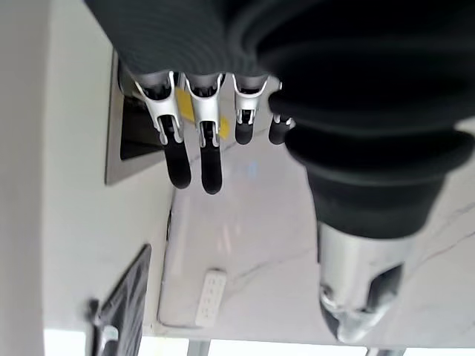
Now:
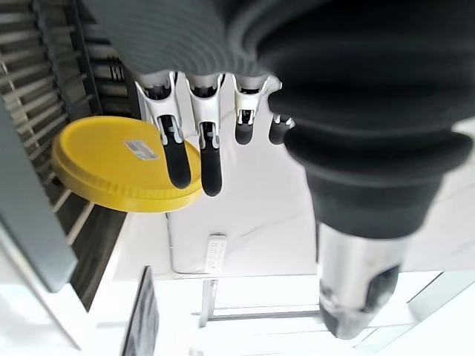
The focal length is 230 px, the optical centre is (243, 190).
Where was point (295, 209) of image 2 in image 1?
[298, 245]
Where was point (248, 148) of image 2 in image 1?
[254, 171]
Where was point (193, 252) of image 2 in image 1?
[185, 293]
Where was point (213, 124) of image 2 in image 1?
on the gripper
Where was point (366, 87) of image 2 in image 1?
on the gripper
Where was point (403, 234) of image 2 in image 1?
on the gripper
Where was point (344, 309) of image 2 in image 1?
on the gripper
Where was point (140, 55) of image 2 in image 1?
on the gripper
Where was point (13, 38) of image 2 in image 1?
hidden
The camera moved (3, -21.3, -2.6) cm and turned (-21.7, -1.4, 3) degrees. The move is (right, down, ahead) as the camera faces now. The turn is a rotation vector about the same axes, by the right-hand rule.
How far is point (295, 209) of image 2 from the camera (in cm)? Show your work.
Match in image 1: (298, 245)
Lens distortion: small
Corrected for the turn = (298, 245) rotated by (21.7, 1.4, -3) degrees = (304, 154)
Shift in y = 154 - 209 = -55 px
Pixels from centre = 154 - 190 = -36 px
Depth = (focal length * move down - pixels from centre * move ahead) / shift = (230 * (-21.3) - (-36) * (-2.6)) / (-55) = (-4899 - 93.6) / (-55) = -4992.6 / (-55) = 90.8 cm
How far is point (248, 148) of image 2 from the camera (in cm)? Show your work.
Match in image 1: (254, 171)
Lens distortion: small
Corrected for the turn = (254, 171) rotated by (21.7, 1.4, -3) degrees = (258, 75)
Shift in y = 75 - 148 = -73 px
Pixels from centre = 75 - 190 = -115 px
Depth = (focal length * move down - pixels from centre * move ahead) / shift = (230 * (-21.3) - (-115) * (-2.6)) / (-73) = (-4899 - 299) / (-73) = -5198 / (-73) = 71.2 cm
